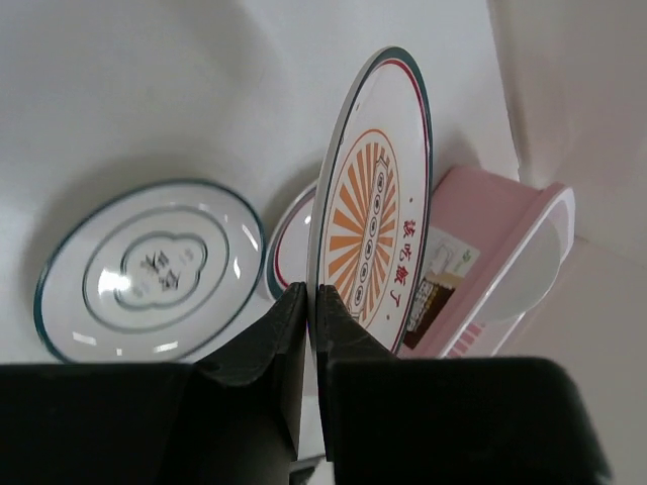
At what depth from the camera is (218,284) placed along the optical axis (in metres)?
0.364

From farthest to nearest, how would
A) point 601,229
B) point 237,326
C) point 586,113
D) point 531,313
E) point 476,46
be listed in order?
1. point 531,313
2. point 601,229
3. point 586,113
4. point 476,46
5. point 237,326

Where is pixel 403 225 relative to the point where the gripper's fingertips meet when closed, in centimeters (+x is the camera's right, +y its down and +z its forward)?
(5.4, -3.0, 9.5)

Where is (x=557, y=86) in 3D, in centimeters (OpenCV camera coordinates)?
(29.4, -20.6, 49.8)

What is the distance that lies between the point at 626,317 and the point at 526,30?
2.233 feet

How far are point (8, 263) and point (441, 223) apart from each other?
452mm

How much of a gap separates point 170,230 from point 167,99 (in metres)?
0.096

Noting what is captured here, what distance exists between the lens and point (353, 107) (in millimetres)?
158

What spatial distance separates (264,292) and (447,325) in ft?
0.719

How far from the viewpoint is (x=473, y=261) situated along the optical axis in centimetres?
48.3

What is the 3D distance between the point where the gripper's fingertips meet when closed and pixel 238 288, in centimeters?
24.3

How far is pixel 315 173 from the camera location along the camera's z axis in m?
0.379

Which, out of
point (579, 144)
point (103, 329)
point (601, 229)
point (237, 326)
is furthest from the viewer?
point (601, 229)

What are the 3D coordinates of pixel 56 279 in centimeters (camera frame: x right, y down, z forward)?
(-17.7, 2.0, 25.6)

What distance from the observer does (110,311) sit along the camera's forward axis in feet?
0.989

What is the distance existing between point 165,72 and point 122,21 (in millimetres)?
34

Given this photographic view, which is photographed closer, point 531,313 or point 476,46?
point 476,46

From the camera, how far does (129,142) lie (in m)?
0.251

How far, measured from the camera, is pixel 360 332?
9.4 cm

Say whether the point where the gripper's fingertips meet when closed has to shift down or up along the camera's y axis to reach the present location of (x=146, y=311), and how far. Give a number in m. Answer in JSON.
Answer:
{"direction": "down", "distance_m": 0.036}

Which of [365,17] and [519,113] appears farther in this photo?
[519,113]

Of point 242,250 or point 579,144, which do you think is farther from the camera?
point 579,144

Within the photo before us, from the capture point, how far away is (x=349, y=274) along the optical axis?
7.77 inches

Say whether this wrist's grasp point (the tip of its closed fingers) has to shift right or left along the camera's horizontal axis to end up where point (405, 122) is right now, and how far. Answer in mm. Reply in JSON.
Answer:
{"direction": "right", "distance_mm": 49}

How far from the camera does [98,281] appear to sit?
0.281 meters

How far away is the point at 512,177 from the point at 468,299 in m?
0.385

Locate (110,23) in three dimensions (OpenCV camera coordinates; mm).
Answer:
(-118, -122, 213)
